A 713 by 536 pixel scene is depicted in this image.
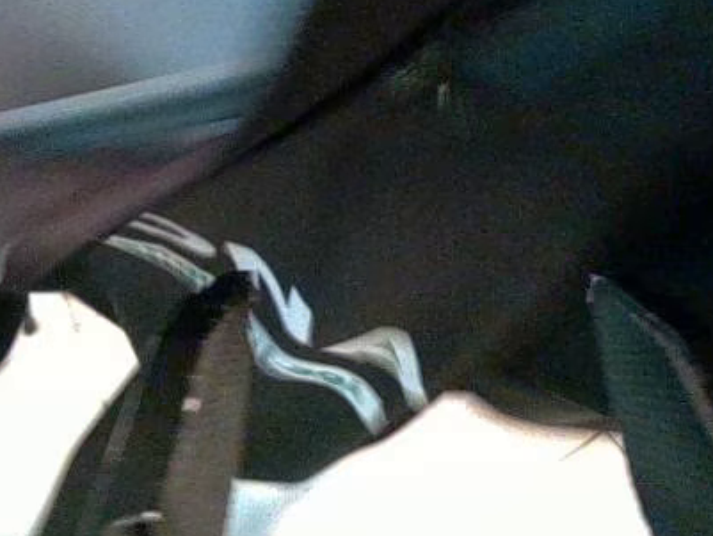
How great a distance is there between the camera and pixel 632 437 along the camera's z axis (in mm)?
98

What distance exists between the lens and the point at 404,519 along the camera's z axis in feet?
2.98

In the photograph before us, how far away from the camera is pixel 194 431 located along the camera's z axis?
0.266 ft

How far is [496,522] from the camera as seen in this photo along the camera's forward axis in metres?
0.89

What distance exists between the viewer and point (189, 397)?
0.08 meters

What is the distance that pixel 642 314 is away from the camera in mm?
95

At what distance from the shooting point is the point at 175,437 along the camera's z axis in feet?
0.26

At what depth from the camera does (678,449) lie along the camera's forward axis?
3.30 inches
